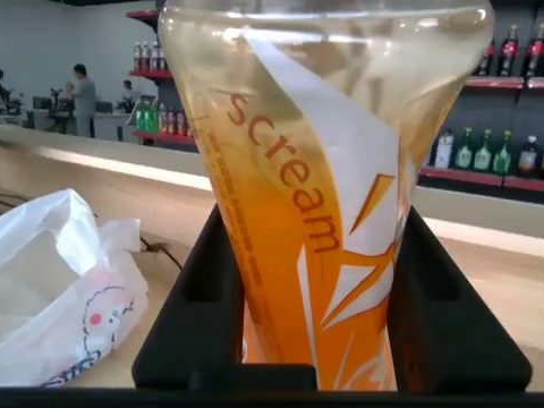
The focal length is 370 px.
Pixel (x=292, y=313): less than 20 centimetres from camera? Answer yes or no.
yes
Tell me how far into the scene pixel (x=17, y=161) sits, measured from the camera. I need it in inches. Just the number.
35.6
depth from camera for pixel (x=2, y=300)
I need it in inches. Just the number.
18.3
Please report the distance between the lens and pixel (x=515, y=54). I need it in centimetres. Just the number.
152.7
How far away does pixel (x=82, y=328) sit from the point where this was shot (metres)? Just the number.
0.385
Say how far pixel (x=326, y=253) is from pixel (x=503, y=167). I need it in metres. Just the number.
1.745
